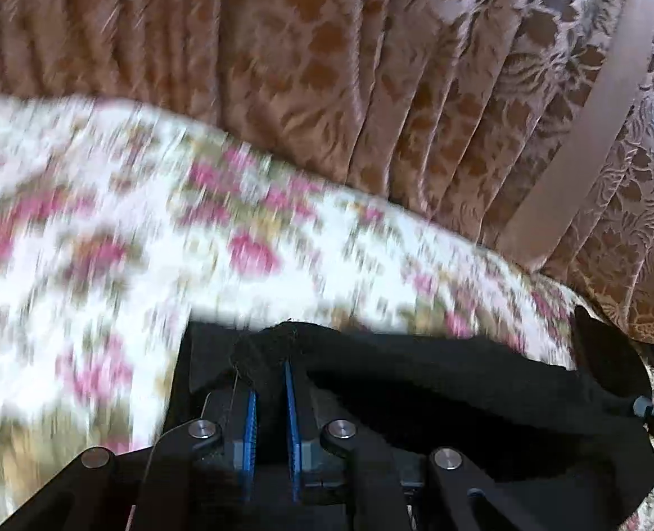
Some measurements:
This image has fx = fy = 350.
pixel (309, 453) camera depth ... 7.0 cm
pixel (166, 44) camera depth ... 38.1 cm
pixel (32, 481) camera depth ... 11.5 cm
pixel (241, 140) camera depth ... 53.1 cm
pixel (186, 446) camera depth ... 6.4 cm
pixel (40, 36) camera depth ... 30.5 cm
